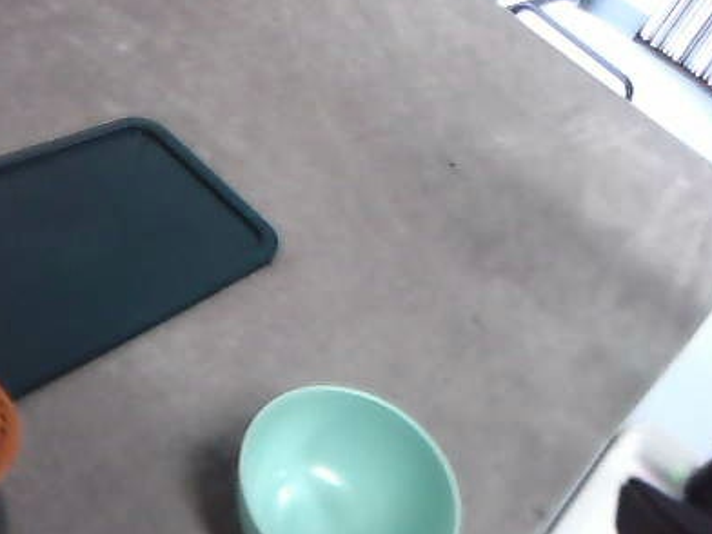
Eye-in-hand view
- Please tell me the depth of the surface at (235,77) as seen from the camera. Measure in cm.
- 73.7 cm
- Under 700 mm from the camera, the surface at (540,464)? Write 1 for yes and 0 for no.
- 1
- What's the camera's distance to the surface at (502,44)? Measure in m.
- 0.996 m
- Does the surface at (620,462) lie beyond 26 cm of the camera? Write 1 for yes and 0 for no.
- 1
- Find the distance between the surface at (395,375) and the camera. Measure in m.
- 0.558 m
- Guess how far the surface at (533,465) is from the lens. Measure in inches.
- 21.6 in
